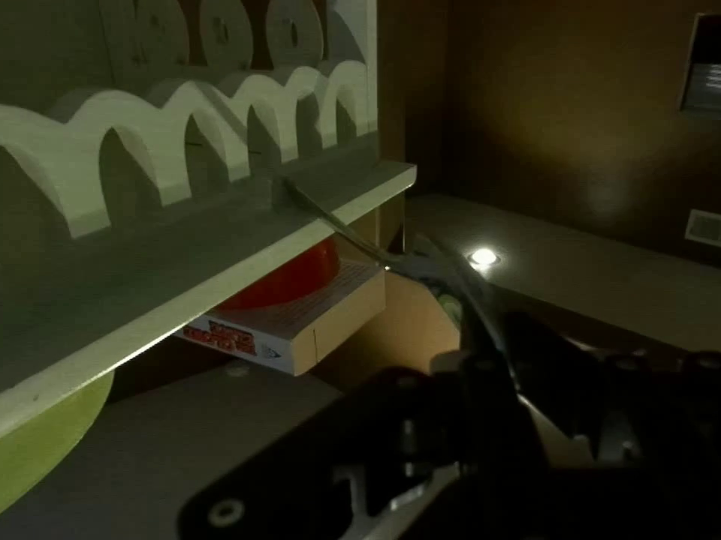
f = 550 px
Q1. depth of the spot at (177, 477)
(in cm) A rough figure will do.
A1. 219cm

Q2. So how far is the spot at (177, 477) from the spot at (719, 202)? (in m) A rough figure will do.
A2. 2.95m

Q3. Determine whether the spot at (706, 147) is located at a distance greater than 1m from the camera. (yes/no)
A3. Yes

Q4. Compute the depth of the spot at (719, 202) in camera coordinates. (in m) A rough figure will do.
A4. 2.83m

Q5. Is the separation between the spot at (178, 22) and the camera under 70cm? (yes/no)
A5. Yes

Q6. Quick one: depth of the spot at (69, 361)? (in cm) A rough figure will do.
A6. 18cm

